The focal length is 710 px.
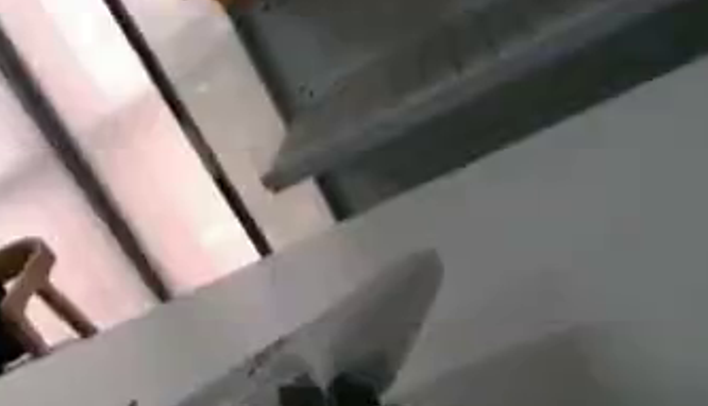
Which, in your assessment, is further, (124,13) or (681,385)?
(124,13)

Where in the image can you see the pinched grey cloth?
(345,332)

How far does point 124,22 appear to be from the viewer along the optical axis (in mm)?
1006

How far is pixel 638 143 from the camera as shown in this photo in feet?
1.526

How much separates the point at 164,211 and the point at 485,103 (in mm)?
960

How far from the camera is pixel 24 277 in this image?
1.558 metres

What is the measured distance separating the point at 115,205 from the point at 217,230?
0.303 metres

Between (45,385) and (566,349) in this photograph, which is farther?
(45,385)

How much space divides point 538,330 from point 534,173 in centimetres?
18.5

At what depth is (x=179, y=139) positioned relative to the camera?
6.005 ft

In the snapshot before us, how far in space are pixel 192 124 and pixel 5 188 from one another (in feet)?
3.980

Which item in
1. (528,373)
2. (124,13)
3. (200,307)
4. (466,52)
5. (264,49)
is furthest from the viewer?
(264,49)

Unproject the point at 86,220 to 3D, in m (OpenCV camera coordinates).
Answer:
(-0.782, 0.049, 2.002)

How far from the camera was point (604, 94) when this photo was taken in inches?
55.44

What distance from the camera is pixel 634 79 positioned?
1395 millimetres

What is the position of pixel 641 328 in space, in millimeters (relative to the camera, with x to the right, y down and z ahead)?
(123, 54, 309)

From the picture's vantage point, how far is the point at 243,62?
1.695 meters

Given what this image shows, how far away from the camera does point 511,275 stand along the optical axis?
0.400 m
